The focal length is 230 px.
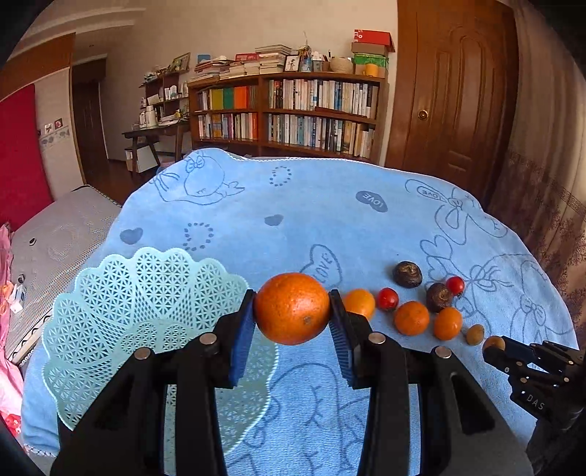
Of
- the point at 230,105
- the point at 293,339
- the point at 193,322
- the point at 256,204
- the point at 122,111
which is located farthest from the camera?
the point at 122,111

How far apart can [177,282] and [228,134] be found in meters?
1.77

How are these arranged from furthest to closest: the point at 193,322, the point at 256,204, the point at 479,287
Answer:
the point at 256,204 > the point at 479,287 > the point at 193,322

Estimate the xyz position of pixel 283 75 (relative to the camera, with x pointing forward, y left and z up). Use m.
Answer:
(1.169, 0.048, 1.056)

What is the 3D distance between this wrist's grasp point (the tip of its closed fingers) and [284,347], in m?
0.10

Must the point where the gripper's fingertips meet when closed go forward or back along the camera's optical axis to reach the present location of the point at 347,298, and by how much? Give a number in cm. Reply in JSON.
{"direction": "forward", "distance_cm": 9.0}

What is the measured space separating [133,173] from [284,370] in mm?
3315

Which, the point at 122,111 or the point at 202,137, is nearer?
the point at 202,137

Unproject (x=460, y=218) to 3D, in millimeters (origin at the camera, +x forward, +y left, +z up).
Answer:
(401, -381, 48)

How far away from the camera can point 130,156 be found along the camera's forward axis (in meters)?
2.42

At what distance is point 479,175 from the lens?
1040mm

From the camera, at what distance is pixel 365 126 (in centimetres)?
117.3

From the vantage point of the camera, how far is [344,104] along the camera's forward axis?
1160 mm

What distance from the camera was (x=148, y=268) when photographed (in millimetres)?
211

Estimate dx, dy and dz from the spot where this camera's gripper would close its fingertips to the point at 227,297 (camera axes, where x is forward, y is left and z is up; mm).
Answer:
(82, 62, -22)

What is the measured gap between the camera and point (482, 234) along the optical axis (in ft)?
1.18

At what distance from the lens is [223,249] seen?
0.30 metres

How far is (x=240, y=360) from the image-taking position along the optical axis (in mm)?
75

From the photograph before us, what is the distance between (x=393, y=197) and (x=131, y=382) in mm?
512

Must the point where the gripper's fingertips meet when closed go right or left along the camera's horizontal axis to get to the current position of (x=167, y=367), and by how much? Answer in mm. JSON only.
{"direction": "left", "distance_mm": 45}

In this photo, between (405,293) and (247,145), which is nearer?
(405,293)

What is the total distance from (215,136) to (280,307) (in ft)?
6.57

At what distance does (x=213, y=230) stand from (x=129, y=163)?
3234 mm

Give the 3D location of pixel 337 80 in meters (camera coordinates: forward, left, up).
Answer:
(1.090, -0.284, 0.965)

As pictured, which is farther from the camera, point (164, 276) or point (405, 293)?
point (405, 293)

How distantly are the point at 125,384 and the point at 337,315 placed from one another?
0.295 feet

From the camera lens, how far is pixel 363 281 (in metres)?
0.27
